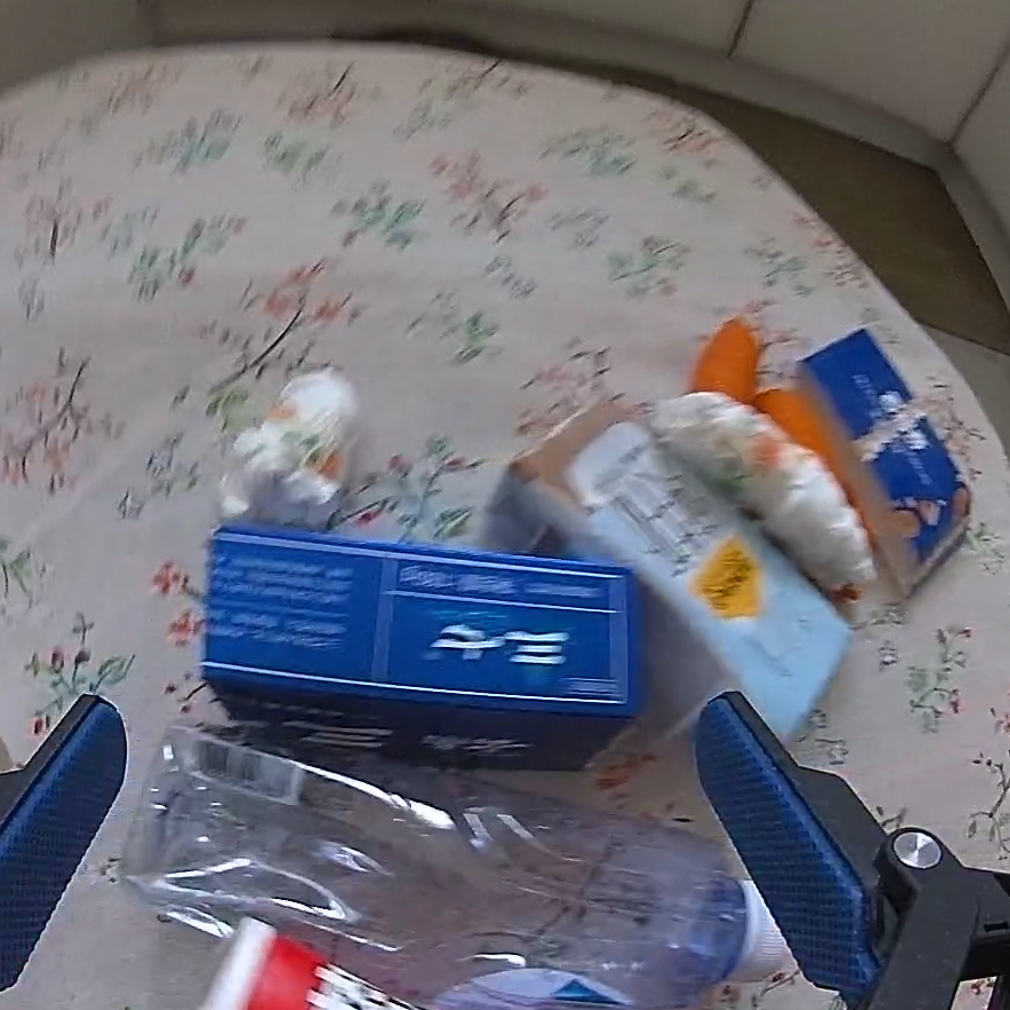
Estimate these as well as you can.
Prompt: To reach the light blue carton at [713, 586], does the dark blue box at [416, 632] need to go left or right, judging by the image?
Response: Right

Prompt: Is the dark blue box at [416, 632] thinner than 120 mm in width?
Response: Yes

